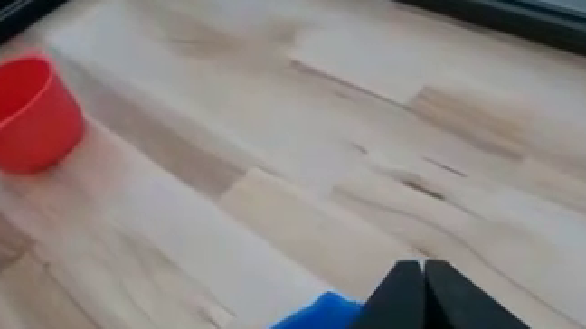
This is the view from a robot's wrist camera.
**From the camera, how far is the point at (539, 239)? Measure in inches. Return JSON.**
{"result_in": 11.5}

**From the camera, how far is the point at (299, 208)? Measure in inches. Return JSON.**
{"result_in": 14.2}

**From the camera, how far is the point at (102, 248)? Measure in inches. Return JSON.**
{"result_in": 15.3}

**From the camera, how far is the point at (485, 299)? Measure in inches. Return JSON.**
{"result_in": 3.3}

